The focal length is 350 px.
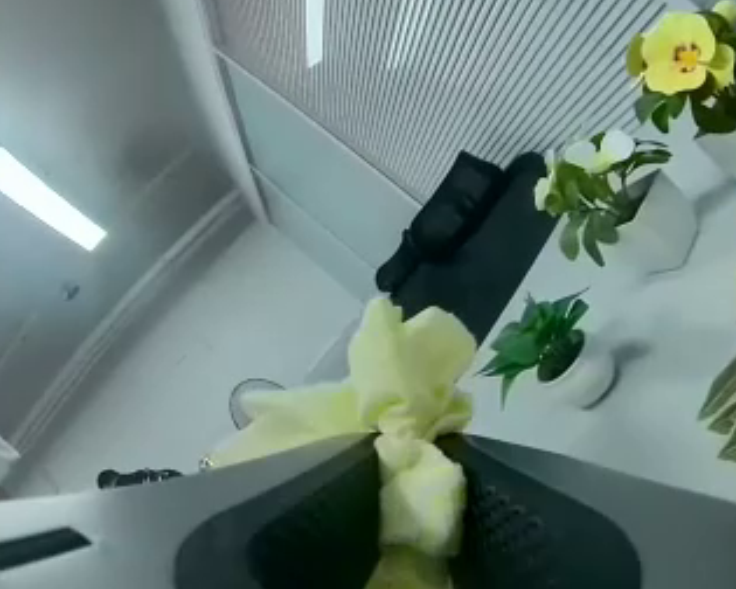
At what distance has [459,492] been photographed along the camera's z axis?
0.292 feet

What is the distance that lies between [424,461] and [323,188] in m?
2.03

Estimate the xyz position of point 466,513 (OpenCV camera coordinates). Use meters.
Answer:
(0.026, 0.063, 0.091)

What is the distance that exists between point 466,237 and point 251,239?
305.2 cm

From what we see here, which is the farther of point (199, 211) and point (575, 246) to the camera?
point (199, 211)

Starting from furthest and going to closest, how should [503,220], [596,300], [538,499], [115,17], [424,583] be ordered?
[115,17] → [503,220] → [596,300] → [424,583] → [538,499]

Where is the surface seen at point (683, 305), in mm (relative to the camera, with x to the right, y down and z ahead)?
(237, 13, 207)

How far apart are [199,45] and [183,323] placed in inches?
99.55

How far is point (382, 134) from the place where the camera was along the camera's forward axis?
123.5 cm

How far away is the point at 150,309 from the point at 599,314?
3.87 metres

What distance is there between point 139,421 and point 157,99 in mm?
2799

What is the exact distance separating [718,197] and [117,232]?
3.57m

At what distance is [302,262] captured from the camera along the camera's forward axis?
3596 mm

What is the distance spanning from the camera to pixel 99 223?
2539mm

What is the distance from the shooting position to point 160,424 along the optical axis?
3057 millimetres

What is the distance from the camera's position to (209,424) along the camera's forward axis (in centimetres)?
312.1

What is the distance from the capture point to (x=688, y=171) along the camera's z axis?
0.953 ft

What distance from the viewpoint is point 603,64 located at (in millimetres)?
523

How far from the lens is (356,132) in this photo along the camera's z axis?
1339 millimetres

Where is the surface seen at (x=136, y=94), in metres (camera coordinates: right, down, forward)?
(-1.672, -1.355, 2.062)

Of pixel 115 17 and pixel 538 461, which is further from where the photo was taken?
pixel 115 17

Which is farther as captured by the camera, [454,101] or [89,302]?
[89,302]

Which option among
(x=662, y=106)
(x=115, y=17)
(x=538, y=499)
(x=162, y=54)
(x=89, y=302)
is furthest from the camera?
(x=89, y=302)
